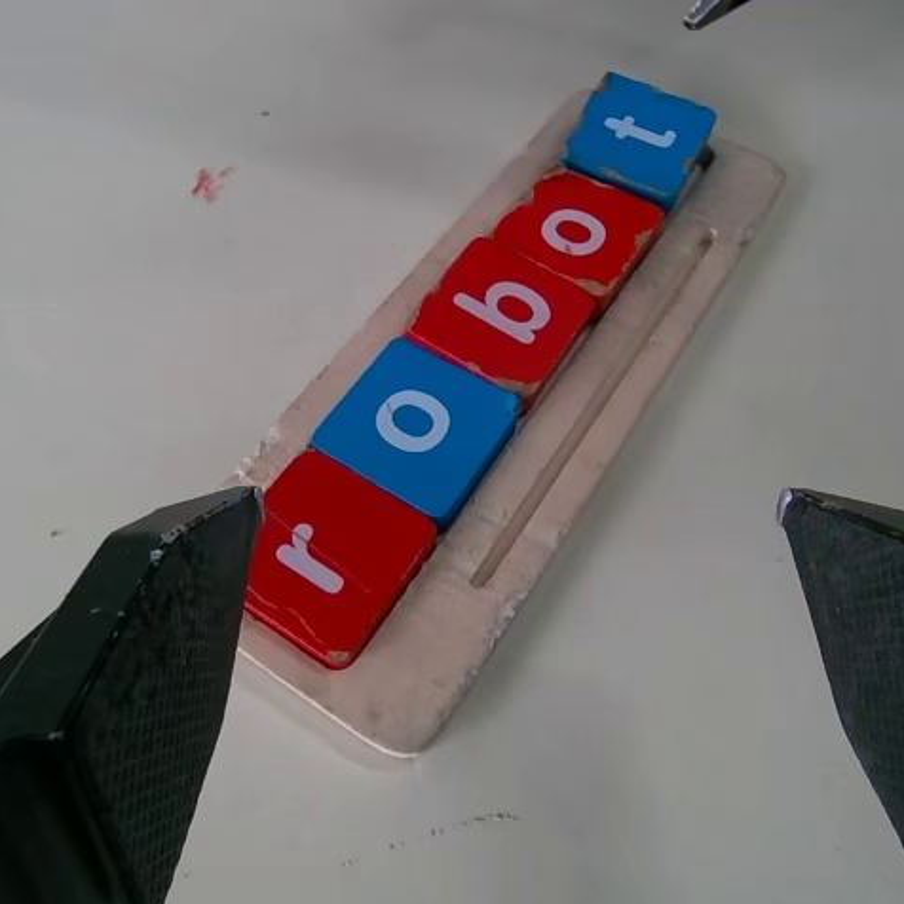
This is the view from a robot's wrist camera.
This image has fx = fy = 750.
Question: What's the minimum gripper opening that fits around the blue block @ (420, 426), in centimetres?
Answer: Just about 3.2 centimetres.

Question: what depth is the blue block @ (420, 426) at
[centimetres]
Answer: Around 15.1 centimetres.

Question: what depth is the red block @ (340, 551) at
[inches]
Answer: Roughly 5.5 inches.

